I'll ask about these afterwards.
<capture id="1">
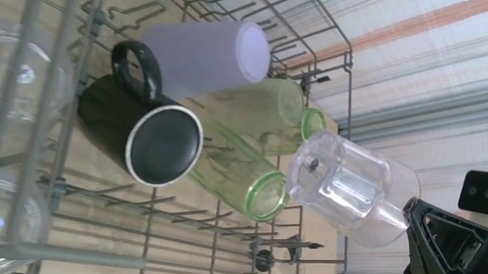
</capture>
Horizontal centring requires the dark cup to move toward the right.
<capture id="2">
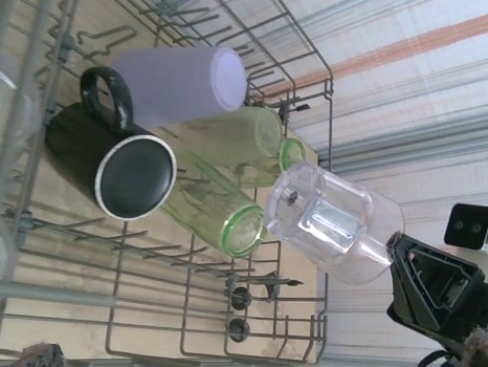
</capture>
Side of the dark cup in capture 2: left.
